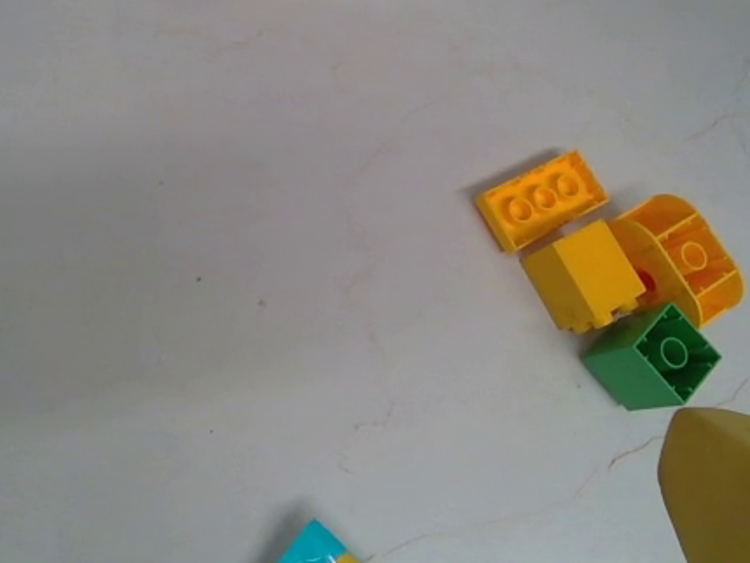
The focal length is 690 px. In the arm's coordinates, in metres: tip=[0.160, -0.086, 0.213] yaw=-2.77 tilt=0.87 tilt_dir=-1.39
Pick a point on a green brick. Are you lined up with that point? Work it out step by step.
Green brick: pixel (651, 359)
Spot straight below the gripper: (206, 467)
Offset right in the image ≈ 0.189 m
Offset up in the image ≈ 0.042 m
Image right, in the arm's axes = (cos(yaw), sin(yaw)) = (cos(-2.77), sin(-2.77)) = (-0.932, -0.363)
Image up, in the arm's axes = (-sin(yaw), cos(yaw)) = (0.363, -0.932)
Move = offset right × image right + offset up × image up = 0.189 × (-0.932, -0.363) + 0.042 × (0.363, -0.932) = (-0.161, -0.108) m
New position = tip + move = (0.160, -0.086) + (-0.161, -0.108) = (-0.001, -0.194) m
Length of the move = √((-0.161)² + (-0.108)²) = 0.194 m
Lined up (within 0.02 m)? 0.194 ≥ 0.02, so no
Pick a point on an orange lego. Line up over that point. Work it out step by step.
Orange lego: pixel (555, 193)
Spot straight below the gripper: (206, 467)
Offset right in the image ≈ 0.165 m
Offset up in the image ≈ 0.126 m
Image right, in the arm's axes = (cos(yaw), sin(yaw)) = (cos(-2.77), sin(-2.77)) = (-0.932, -0.363)
Image up, in the arm's axes = (-sin(yaw), cos(yaw)) = (0.363, -0.932)
Move = offset right × image right + offset up × image up = 0.165 × (-0.932, -0.363) + 0.126 × (0.363, -0.932) = (-0.108, -0.177) m
New position = tip + move = (0.160, -0.086) + (-0.108, -0.177) = (0.052, -0.263) m
Length of the move = √((-0.108)² + (-0.177)²) = 0.207 m
Already lined up (within 0.02 m)? 0.207 ≥ 0.02, so no
